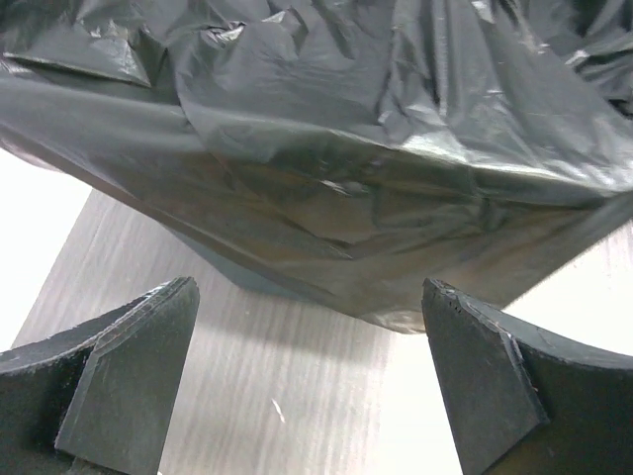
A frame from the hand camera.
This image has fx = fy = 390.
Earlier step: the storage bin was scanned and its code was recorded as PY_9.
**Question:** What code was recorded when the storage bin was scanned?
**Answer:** The recorded code was PY_9.

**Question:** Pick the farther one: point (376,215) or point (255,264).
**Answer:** Point (255,264)

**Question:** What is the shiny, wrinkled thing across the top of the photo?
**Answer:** Black plastic sheet or bag

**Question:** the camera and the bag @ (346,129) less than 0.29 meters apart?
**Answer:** Yes

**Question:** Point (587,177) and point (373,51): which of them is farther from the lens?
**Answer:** Point (373,51)

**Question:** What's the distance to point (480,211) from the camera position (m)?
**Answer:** Around 0.132 meters

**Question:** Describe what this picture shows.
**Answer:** A shiny black plastic sheet or bag fills the top of the view above a pale wood-grain surface, with two dark gripper fingers at the bottom corners.

